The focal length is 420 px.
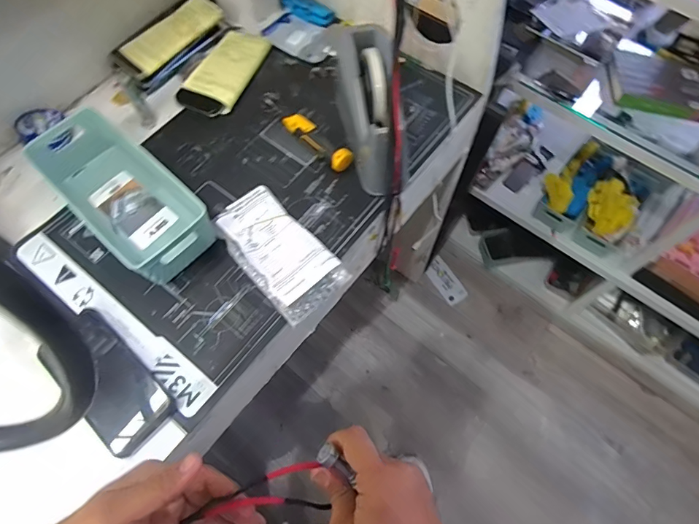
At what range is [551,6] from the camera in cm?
93.5

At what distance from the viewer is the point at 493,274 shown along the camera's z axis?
133.4 cm

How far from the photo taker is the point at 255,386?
548mm

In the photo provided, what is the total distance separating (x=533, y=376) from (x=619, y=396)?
0.743ft

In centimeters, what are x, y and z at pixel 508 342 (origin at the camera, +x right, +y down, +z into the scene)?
(47.4, 24.0, 125.7)

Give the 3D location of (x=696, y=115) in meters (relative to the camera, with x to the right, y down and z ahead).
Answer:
(0.675, -0.285, 0.822)

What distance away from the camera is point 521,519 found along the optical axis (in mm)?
1106

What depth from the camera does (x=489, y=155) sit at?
1.034m

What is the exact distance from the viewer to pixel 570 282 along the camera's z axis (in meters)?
1.232

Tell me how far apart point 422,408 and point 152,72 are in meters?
1.000

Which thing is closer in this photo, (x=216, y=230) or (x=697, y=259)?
(x=216, y=230)

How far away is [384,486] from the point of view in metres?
0.311

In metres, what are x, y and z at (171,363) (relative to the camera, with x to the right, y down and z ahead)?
(-0.202, 0.114, 0.478)

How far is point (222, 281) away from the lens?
51.5 centimetres

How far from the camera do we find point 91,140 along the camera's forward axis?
22.70 inches

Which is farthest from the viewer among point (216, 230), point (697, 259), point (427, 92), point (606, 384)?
point (606, 384)

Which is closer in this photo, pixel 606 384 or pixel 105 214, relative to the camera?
pixel 105 214

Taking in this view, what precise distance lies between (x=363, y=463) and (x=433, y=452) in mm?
916

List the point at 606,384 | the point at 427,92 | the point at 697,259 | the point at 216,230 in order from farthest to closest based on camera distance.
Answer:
the point at 606,384
the point at 697,259
the point at 427,92
the point at 216,230

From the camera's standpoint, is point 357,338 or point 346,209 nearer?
point 346,209

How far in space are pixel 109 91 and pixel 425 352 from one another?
95.5 cm

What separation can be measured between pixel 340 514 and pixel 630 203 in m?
1.024

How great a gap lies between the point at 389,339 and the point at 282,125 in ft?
2.580
